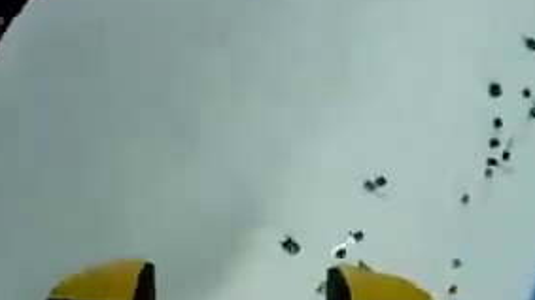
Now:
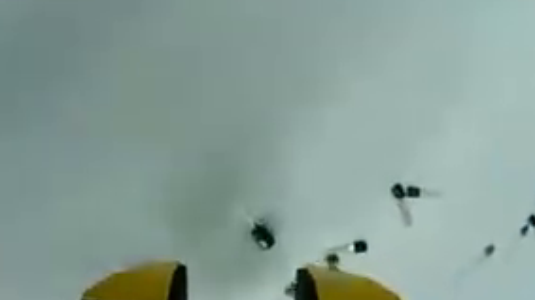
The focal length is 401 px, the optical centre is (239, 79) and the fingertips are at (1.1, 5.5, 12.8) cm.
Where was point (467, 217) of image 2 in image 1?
[433, 181]
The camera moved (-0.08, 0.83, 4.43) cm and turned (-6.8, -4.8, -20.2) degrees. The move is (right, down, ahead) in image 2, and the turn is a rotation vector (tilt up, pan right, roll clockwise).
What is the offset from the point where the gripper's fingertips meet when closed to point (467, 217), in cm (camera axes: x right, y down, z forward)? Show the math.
In image 1: (433, 181)
Lens distortion: too large to triangulate
Depth ≈ 14.4 cm
Right of the camera ≈ 9.8 cm
Down from the camera ≈ 5.9 cm
Offset = (right, down, depth) − fingertips = (9.8, 5.9, 14.4) − (1.1, 5.5, 12.8) = (8.7, 0.4, 1.6) cm
Between the fingers? no
